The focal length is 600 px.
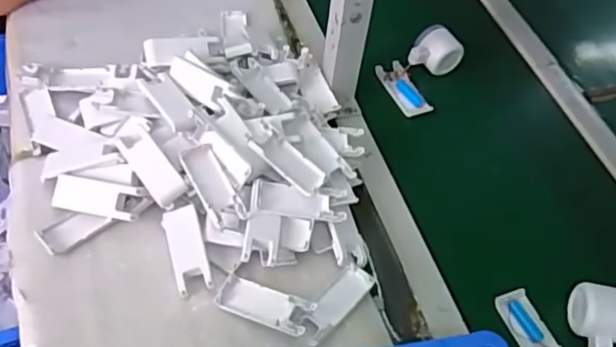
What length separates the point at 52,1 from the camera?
90.9 cm

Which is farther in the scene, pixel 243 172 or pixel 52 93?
pixel 52 93

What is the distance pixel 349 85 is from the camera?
0.823 meters

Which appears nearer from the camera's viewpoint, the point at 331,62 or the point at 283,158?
the point at 283,158

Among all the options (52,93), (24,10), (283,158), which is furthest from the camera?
(24,10)

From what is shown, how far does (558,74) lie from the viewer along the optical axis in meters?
0.933

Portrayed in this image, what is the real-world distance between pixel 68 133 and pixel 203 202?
19.9cm

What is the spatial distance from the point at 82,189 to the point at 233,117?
0.619ft

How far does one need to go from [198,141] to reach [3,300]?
31.7 centimetres

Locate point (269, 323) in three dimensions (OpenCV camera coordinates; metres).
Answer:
(-0.040, 0.155, 0.620)

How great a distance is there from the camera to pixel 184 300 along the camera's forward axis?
2.105ft

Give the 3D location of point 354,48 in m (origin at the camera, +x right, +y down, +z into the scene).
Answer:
(0.060, -0.162, 0.774)

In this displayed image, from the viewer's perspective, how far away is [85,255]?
25.61 inches

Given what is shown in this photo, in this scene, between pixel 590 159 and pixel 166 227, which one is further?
pixel 590 159

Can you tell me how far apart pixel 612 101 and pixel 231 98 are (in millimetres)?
578

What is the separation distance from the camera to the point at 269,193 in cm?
68.5

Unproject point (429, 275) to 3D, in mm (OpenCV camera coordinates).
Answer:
(142, 119, 696)

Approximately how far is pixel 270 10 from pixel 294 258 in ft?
1.458

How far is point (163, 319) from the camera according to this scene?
629 mm

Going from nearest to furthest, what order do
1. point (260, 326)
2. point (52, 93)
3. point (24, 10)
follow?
1. point (260, 326)
2. point (52, 93)
3. point (24, 10)

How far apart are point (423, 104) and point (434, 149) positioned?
3.13 inches

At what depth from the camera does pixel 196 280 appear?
2.129 feet

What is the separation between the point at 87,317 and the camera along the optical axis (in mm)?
621
